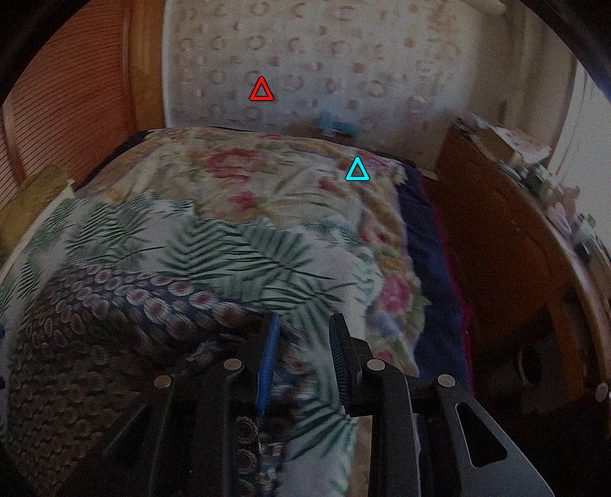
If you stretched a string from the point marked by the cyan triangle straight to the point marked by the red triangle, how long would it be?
44 inches.

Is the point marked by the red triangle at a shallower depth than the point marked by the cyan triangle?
No.

